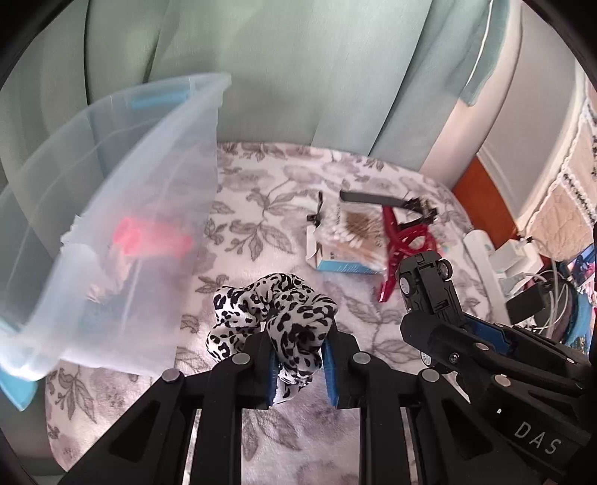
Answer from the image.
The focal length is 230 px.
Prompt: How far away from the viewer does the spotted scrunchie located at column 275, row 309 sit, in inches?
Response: 4.4 in

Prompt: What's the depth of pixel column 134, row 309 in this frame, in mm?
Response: 107 mm

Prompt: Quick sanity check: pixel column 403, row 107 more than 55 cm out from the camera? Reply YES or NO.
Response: NO

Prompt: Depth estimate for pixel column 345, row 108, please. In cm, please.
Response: 30.0 cm

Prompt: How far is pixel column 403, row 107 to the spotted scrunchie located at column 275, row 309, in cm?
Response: 37.0 cm

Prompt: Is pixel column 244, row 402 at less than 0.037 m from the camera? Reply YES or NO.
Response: NO

